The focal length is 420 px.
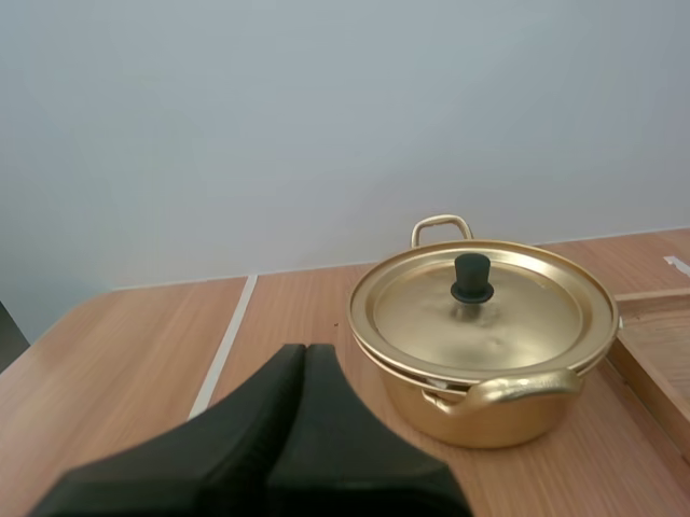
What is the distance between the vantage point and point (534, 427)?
0.809ft

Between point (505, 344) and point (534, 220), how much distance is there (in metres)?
0.280

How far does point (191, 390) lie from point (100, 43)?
0.334 meters

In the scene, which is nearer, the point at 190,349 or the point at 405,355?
the point at 405,355

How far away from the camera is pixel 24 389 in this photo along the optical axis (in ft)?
1.218

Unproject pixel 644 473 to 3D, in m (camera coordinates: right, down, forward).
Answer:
(0.165, 0.123, 0.236)

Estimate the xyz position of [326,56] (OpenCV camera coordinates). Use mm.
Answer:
(-25, -192, 398)

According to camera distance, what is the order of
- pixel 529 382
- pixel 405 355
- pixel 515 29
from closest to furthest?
pixel 529 382
pixel 405 355
pixel 515 29

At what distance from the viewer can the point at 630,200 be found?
0.462 m

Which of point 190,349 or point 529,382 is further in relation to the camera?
point 190,349

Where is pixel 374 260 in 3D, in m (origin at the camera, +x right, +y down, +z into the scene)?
(0.026, 0.003, 0.503)

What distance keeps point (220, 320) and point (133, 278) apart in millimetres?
165

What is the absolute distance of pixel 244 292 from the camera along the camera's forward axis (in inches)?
18.87

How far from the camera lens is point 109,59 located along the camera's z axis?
1.313ft

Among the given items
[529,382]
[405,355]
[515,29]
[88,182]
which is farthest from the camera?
[88,182]

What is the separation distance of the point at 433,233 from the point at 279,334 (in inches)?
8.28

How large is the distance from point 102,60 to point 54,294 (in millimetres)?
306

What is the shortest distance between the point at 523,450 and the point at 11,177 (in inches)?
22.12

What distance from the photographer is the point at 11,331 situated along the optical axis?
55.2 cm

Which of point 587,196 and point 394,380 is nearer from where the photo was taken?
point 394,380

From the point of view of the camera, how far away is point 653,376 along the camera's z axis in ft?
0.870

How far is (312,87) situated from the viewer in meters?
0.411

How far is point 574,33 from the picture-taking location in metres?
0.387
